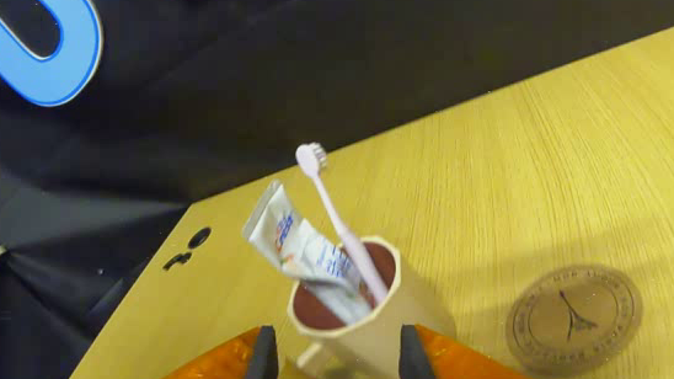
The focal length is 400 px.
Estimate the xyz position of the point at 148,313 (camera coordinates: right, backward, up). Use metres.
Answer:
(-0.296, -0.553, -0.230)

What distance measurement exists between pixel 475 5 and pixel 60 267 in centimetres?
109.1

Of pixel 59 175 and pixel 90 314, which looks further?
pixel 90 314

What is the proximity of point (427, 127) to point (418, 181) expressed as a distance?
0.371 feet

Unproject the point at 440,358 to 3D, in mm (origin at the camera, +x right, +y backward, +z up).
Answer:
(34, -116, -63)

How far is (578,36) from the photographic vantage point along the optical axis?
0.376 m

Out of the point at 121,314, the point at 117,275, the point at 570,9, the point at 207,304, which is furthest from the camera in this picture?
the point at 117,275

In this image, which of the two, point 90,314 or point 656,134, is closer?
point 656,134

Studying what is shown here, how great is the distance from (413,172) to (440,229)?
0.110 m

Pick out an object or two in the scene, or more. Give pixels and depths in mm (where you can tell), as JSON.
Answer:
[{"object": "coaster", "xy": [573, 318], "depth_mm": 214}, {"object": "slim white toothbrush", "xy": [335, 213]}]

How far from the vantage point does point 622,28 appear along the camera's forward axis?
1.153 ft

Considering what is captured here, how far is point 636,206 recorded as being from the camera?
23.8cm

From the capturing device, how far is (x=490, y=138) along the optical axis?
1.348 ft

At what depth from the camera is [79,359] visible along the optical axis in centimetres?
83.8

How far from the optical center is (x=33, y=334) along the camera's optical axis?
0.763m

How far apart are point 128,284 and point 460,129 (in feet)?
2.827

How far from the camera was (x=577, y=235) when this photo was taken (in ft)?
0.849

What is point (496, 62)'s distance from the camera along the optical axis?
426mm
